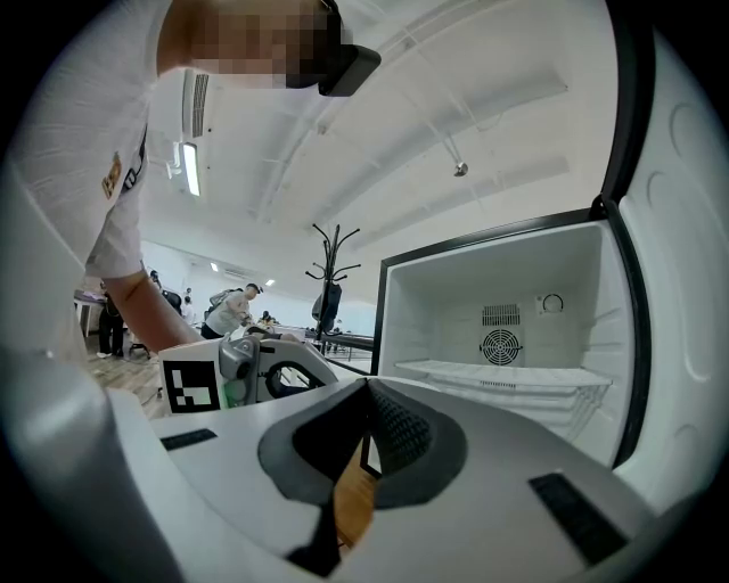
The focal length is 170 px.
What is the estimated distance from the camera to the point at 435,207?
3.56 m

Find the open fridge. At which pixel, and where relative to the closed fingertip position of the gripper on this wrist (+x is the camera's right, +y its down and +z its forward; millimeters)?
(501, 331), offset (325, 45, 226)

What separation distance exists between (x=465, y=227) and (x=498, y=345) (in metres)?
4.45

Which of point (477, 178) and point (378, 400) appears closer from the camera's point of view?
point (378, 400)

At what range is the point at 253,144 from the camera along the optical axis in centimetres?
223.1

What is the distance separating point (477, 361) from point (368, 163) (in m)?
3.57

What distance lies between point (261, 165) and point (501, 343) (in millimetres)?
4237

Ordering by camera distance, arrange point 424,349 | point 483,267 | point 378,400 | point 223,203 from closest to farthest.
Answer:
1. point 378,400
2. point 483,267
3. point 424,349
4. point 223,203

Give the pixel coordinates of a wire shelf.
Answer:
[514,376]

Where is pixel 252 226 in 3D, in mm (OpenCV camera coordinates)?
(-3217, -1820, 4235)

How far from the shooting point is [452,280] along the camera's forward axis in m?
0.37

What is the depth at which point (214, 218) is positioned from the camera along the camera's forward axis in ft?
12.19

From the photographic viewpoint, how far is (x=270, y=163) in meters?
2.67

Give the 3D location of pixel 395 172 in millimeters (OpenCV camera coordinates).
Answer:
(598, -2278, 2935)

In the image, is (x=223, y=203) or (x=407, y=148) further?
(x=223, y=203)

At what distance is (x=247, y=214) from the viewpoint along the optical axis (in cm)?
391.6

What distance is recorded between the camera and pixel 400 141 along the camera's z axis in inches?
93.58

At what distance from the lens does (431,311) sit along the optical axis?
460 mm

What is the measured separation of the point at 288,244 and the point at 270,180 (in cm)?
202.7
